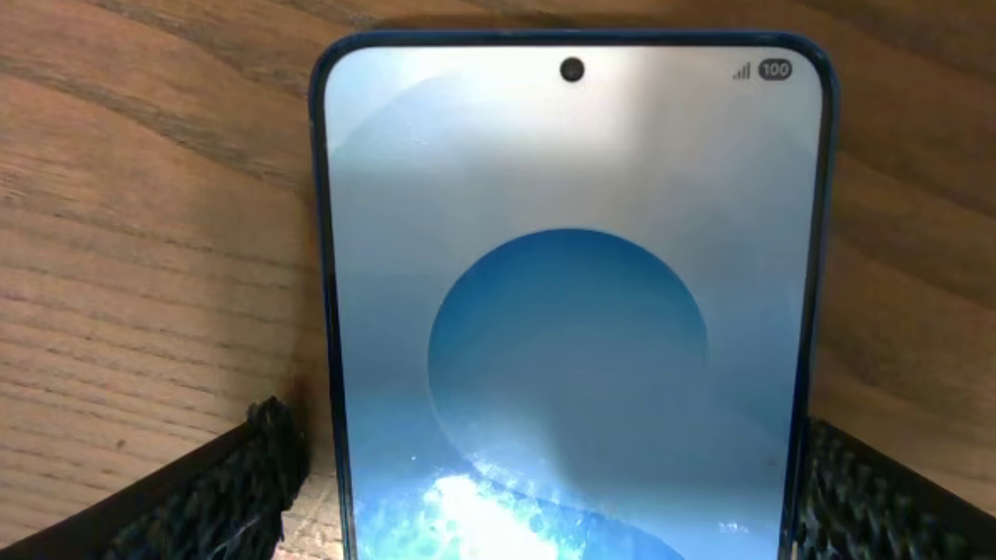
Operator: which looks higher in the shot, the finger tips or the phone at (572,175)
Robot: the phone at (572,175)
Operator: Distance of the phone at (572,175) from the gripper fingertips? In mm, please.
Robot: 48
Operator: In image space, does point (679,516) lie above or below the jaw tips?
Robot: below
